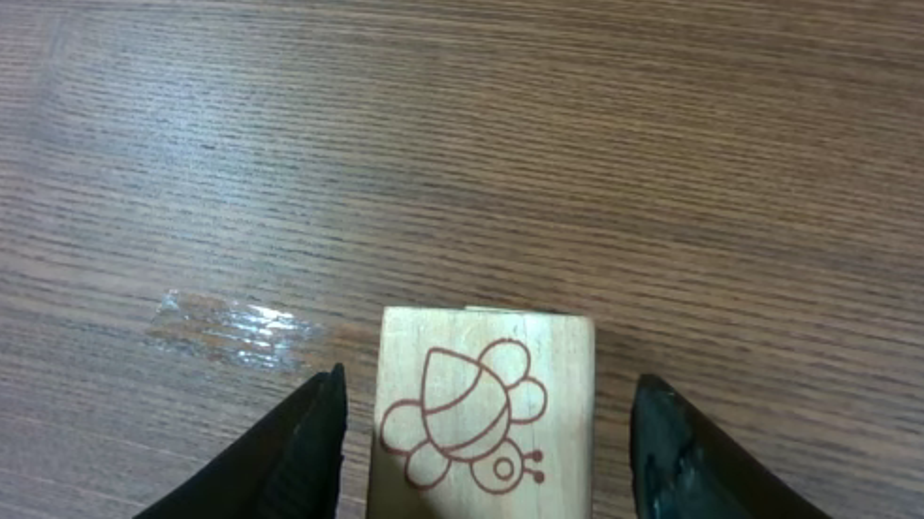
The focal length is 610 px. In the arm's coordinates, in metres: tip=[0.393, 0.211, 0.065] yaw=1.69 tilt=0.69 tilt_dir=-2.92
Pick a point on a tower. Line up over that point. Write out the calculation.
Tower: pixel (488, 360)
Going straight down, the gripper lands at: (486, 402)
Gap right in the picture ≈ 0.001 m
Gap up in the picture ≈ 0.007 m
Picture right, in the arm's axes = (cos(yaw), sin(yaw)) = (cos(1.69), sin(1.69)) = (-0.119, 0.993)
Picture up, in the arm's axes = (-sin(yaw), cos(yaw)) = (-0.993, -0.119)
Move = gap right * picture right + gap up * picture up = 0.001 * (-0.119, 0.993) + 0.007 * (-0.993, -0.119) = (-0.007, 0.000) m
Goal = tip + move = (0.393, 0.211) + (-0.007, 0.000) = (0.386, 0.211) m
Distance to move = sqrt((-0.007)^2 + 0.000^2) = 0.007 m
Lined up before the move (within 0.02 m)? 0.007 < 0.02, so yes
